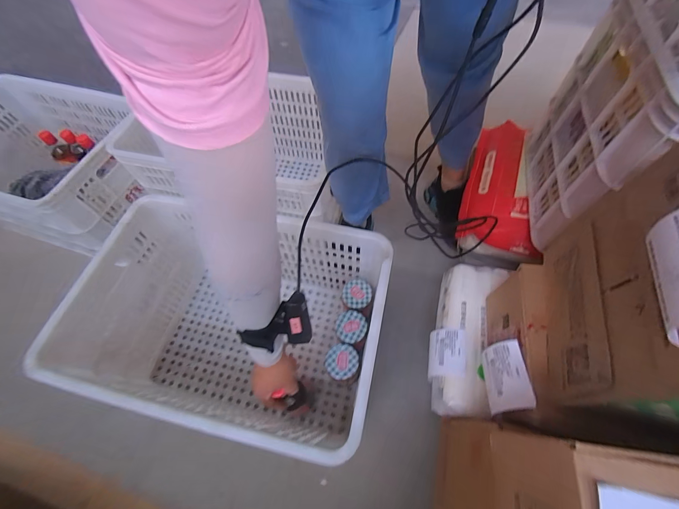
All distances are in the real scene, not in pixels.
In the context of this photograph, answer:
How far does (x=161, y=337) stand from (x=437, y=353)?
26.21 inches

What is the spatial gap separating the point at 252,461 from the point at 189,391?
0.21 m

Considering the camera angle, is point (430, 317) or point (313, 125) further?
point (430, 317)

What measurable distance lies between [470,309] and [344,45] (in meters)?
0.44

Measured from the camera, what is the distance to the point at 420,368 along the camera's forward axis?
72.9 cm

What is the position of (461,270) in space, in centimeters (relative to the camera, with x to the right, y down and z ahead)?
(23.0, 3.0, 56.5)

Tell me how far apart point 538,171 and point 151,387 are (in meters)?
0.98

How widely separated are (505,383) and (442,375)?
126 millimetres

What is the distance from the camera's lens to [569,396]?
31.5cm

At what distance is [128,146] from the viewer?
725 mm

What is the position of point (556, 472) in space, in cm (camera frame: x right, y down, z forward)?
(15.4, 15.4, 21.3)

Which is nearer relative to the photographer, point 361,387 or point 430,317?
point 361,387

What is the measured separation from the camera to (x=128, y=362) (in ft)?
2.16

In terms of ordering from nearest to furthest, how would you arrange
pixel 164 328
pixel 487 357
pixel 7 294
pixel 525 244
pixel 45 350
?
pixel 487 357 → pixel 45 350 → pixel 525 244 → pixel 164 328 → pixel 7 294

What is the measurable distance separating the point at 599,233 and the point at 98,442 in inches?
38.28

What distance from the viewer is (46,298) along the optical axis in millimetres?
1270

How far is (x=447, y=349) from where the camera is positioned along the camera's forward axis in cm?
50.2

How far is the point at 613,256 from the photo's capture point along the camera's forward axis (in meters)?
0.30

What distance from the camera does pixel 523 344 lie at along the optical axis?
0.38 metres

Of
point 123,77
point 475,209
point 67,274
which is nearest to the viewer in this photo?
point 123,77

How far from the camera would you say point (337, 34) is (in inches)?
13.87

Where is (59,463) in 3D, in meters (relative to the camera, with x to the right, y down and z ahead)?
(-0.619, 0.463, 0.662)

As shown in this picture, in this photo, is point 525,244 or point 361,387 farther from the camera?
point 525,244
